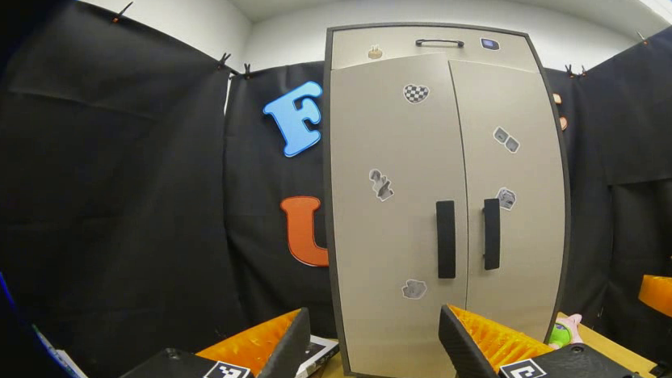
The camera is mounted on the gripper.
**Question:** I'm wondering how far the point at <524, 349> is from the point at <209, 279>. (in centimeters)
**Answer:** 104.6 cm

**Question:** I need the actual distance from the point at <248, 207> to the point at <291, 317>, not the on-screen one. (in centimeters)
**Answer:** 98.2 cm

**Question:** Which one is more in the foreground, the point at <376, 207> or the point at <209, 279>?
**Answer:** The point at <376, 207>

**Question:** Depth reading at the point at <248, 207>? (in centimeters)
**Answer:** 105.4 cm

